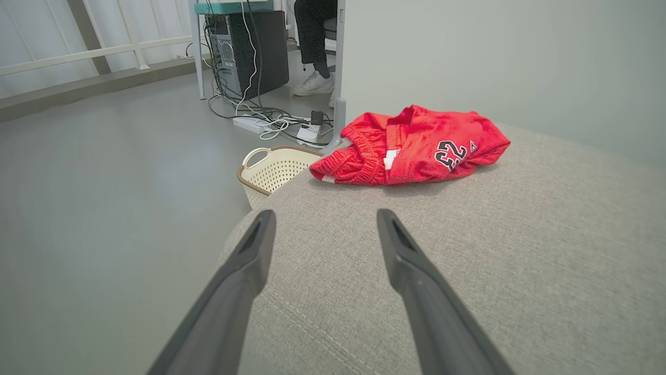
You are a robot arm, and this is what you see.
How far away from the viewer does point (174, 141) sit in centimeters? 125.8 cm
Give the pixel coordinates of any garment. (416, 146)
